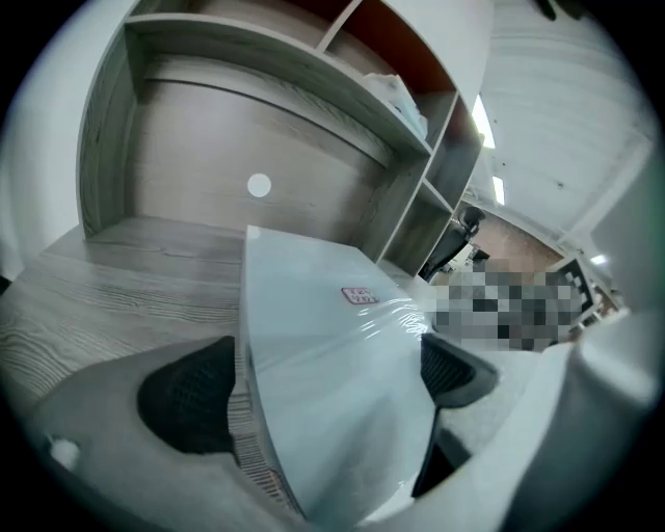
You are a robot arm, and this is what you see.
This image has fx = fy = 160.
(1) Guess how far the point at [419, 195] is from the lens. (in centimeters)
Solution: 46.7 cm
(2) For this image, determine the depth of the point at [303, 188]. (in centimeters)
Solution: 34.1 cm
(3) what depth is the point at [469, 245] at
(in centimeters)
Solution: 188.5 cm
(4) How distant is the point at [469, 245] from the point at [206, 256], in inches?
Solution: 109.9 in
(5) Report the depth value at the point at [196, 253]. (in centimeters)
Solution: 21.9 cm
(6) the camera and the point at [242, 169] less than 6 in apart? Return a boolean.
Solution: false
